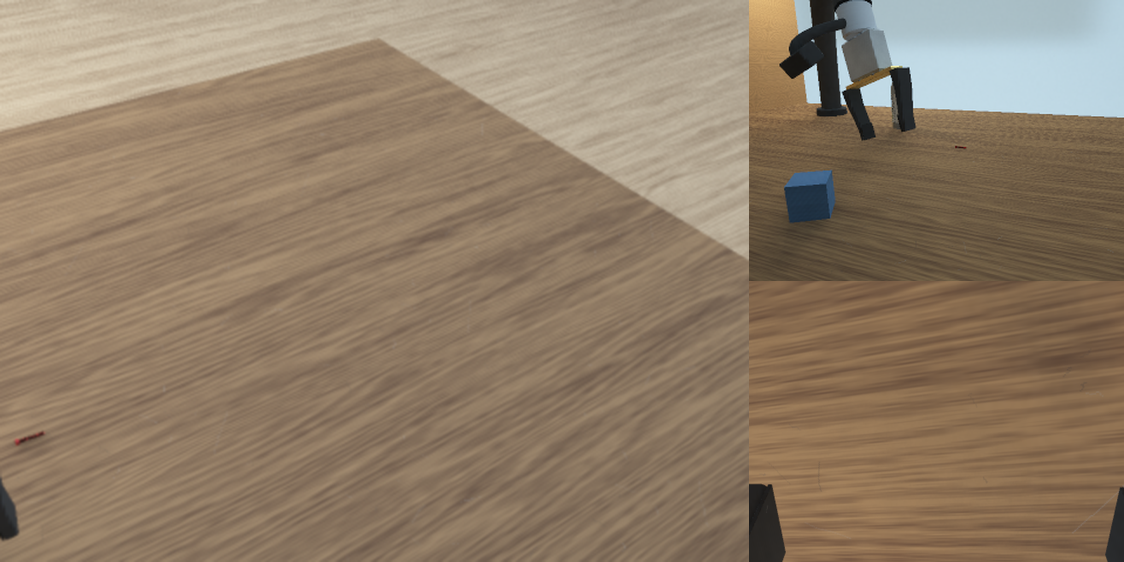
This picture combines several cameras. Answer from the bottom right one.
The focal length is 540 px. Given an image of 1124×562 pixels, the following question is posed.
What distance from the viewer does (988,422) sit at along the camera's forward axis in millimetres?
170

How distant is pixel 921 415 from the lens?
17.6 centimetres

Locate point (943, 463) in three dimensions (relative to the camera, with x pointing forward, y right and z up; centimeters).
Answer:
(18.4, 0.3, -1.4)

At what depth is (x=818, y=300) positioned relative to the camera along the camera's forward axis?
0.542ft

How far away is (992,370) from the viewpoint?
0.160 m

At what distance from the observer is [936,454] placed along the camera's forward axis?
18.3cm

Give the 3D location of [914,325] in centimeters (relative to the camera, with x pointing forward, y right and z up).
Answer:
(16.0, -0.7, 2.9)

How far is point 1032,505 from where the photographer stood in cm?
18.2

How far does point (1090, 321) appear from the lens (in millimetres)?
143

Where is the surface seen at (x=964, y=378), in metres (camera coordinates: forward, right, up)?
(0.164, 0.009, 0.013)

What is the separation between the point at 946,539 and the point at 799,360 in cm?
8.5

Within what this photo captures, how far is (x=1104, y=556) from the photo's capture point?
0.184 metres

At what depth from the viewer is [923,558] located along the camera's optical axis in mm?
212
